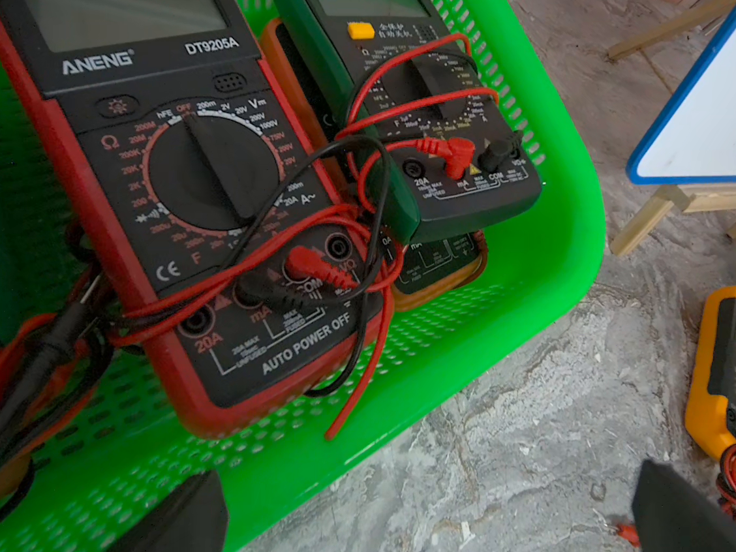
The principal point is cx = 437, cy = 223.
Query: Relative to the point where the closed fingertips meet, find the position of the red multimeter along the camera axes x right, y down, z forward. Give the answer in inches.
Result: (-3.7, -3.3, 2.5)
